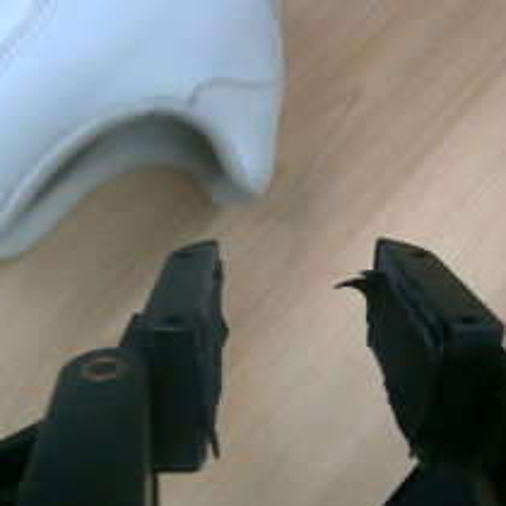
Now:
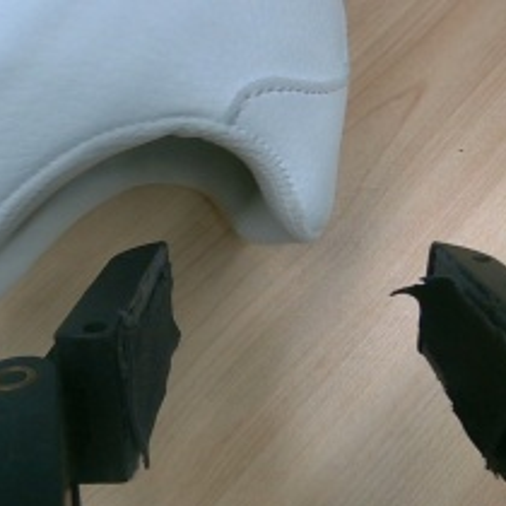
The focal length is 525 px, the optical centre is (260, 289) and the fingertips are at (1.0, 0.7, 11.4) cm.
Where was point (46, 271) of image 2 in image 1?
[68, 232]
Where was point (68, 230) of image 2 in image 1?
[84, 201]
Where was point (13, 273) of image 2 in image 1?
[43, 231]
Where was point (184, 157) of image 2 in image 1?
[166, 140]
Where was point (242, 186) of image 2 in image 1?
[209, 160]
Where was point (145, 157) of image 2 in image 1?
[139, 140]
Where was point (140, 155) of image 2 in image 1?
[135, 138]
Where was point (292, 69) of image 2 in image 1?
[234, 71]
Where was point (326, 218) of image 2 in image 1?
[267, 177]
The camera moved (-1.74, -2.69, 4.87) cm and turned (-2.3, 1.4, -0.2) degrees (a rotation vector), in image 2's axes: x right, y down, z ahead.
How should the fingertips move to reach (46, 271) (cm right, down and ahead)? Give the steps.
In image 1: (68, 232)
Lens distortion: small
Corrected for the turn = (68, 232) rotated by (2.3, -1.4, 0.2) degrees = (53, 209)
Shift in y = 209 − 271 = -62 px
Pixels from centre = 209 − 289 = -80 px
Depth = (focal length × move down − pixels from centre × move ahead) ÷ shift = (525 × (-2.69) − (-80) × 4.87) ÷ (-62) = (-1412.25 − (-389.6)) ÷ (-62) = -1022.65 ÷ (-62) = 16.5 cm
Right of the camera = (x − centre x) × depth ÷ focal length = (46 − 260) × 16.5 ÷ 525 = -6.7 cm
Down from the camera = (y − centre y) × depth ÷ focal length = (271 − 289) × 16.5 ÷ 525 = -0.6 cm
From the fingertips = (right, down, depth) − fingertips = (-6.7, -0.6, 16.5) − (1.0, 0.7, 11.4) = (-7.7, -1.3, 5.1) cm
Between the fingers? no
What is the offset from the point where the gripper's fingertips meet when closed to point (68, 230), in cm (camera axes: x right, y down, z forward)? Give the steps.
In image 1: (84, 201)
Lens distortion: small
Corrected for the turn = (84, 201) rotated by (2.3, -1.4, 0.2) degrees = (69, 178)
Shift in y = 178 − 230 = -52 px
Pixels from centre = 178 − 289 = -111 px
Depth = (focal length × move down − pixels from centre × move ahead) ÷ shift = (525 × (-2.69) − (-111) × 4.87) ÷ (-52) = (-1412.25 − (-540.57)) ÷ (-52) = -871.68 ÷ (-52) = 16.8 cm
Right of the camera = (x − centre x) × depth ÷ focal length = (68 − 260) × 16.8 ÷ 525 = -6.1 cm
Down from the camera = (y − centre y) × depth ÷ focal length = (230 − 289) × 16.8 ÷ 525 = -1.9 cm
From the fingertips = (right, down, depth) − fingertips = (-6.1, -1.9, 16.8) − (1.0, 0.7, 11.4) = (-7.1, -2.6, 5.4) cm
Between the fingers? no
